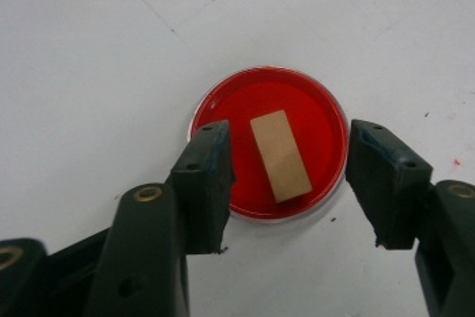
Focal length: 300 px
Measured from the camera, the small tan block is 11.6 cm away.
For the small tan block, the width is 1.4 cm.
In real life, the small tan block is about 3.4 cm long.
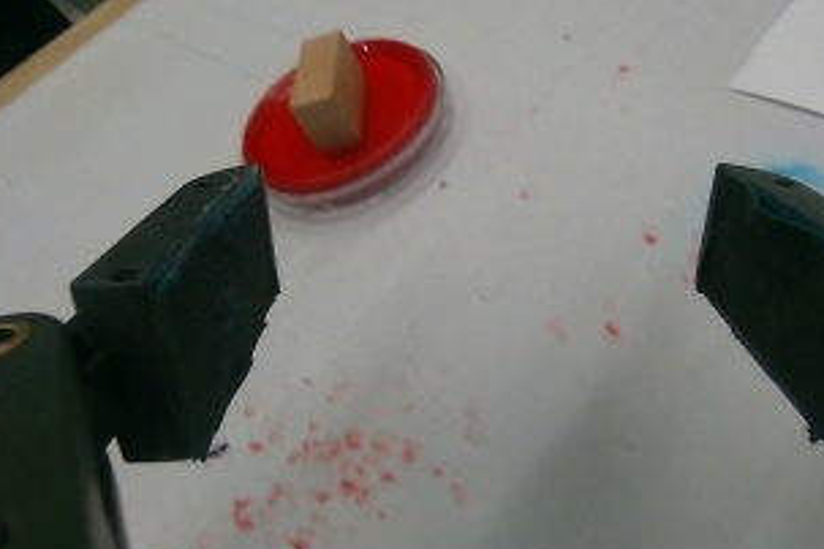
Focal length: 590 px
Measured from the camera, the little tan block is 17.8 cm away.
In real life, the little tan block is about 3.9 cm long.
